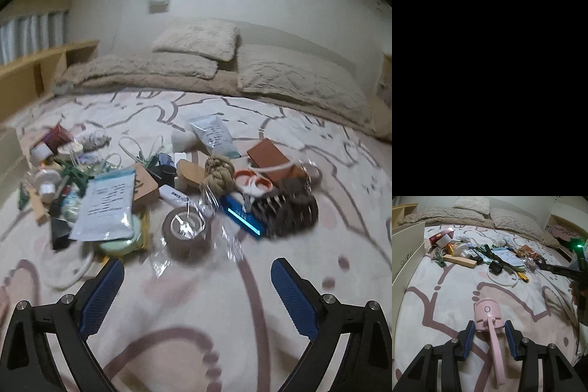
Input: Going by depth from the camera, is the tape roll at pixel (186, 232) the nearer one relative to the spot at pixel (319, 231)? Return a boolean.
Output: true
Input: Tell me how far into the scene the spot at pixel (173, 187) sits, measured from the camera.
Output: Close to 23.9 cm.
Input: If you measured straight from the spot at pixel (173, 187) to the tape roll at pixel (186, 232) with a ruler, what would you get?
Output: Close to 8.7 cm.
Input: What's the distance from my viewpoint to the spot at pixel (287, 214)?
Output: The depth is 18.6 cm.
